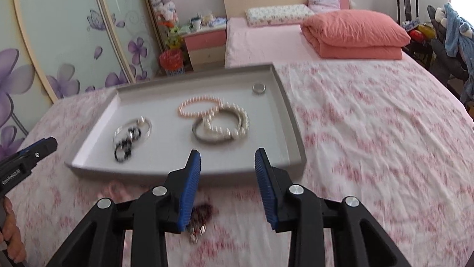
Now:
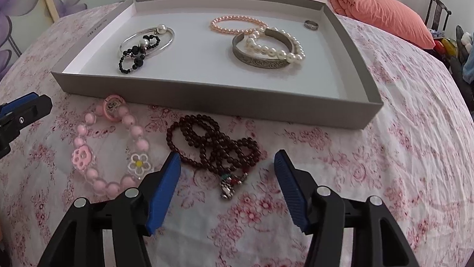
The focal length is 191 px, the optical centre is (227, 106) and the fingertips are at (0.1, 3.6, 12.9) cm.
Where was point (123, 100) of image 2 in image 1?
[121, 183]
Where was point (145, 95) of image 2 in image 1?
[135, 180]
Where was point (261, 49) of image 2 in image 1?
[213, 130]
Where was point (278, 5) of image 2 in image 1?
[230, 78]
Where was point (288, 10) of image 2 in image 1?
[240, 79]
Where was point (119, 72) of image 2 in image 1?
[115, 161]
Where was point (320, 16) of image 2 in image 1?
[269, 76]
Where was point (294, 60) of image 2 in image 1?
[238, 136]
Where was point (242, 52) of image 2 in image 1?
[200, 136]
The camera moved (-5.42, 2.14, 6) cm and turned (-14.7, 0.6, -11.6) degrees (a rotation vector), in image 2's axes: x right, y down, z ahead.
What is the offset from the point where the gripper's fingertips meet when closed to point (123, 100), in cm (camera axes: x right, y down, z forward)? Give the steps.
Same point in image 1: (121, 183)
Lens distortion: too large to triangulate
Depth by eye ≈ 14.8 cm
Right of the camera ≈ -9.1 cm
Down from the camera ≈ -0.5 cm
From the fingertips = (right, down, depth) − fingertips = (-9.1, -0.5, 14.8) − (0.1, 3.6, 12.9) = (-9.2, -4.1, 1.9) cm
Between the fingers? no
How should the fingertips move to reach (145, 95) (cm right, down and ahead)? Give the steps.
Same point in image 1: (135, 180)
Lens distortion: too large to triangulate
Depth by eye ≈ 14.0 cm
Right of the camera ≈ -6.5 cm
Down from the camera ≈ -0.8 cm
From the fingertips = (right, down, depth) − fingertips = (-6.5, -0.8, 14.0) − (0.1, 3.6, 12.9) = (-6.6, -4.4, 1.1) cm
Between the fingers? no
